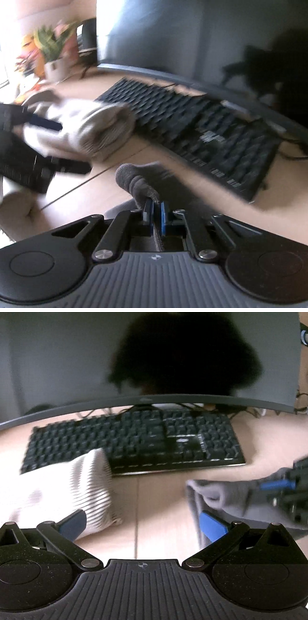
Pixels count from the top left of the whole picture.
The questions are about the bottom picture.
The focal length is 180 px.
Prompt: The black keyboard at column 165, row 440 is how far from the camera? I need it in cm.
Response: 31.1

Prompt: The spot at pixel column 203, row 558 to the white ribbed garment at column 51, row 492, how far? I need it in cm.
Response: 18.8

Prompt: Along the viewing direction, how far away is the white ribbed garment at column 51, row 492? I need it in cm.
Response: 18.7

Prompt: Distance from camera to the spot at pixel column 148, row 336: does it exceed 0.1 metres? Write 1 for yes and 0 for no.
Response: 1

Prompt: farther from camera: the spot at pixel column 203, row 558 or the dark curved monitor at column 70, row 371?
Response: dark curved monitor at column 70, row 371

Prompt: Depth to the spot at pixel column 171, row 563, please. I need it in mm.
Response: 62

